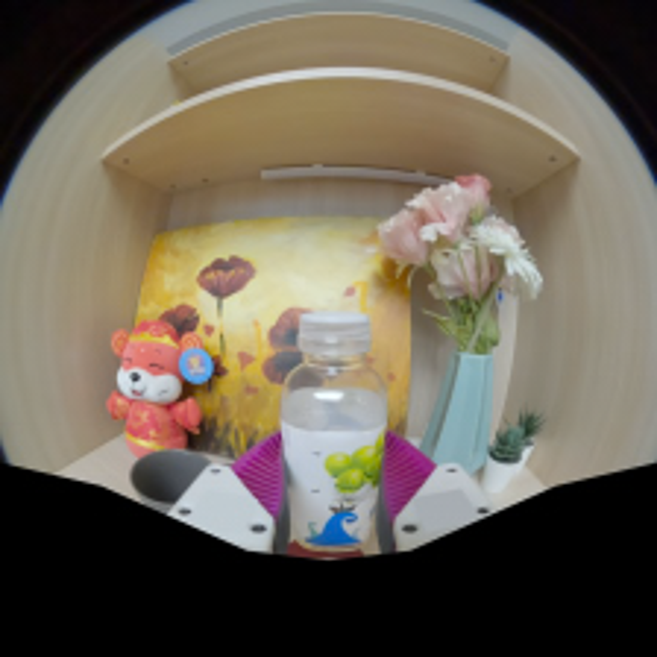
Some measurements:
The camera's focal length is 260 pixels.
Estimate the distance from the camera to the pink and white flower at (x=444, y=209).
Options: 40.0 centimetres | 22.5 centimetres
22.5 centimetres
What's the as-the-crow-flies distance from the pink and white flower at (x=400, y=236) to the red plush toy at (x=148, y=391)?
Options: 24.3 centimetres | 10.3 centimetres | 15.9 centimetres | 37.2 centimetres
37.2 centimetres
